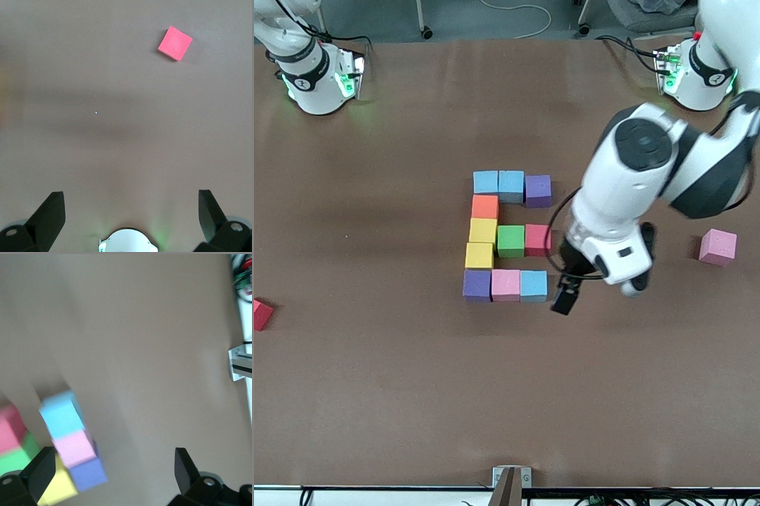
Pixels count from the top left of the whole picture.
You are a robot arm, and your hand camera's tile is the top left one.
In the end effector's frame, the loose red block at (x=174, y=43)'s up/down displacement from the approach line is 176 mm up.
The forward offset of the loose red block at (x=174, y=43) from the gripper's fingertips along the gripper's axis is 395 mm.
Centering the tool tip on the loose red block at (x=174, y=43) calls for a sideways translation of 81 mm right.
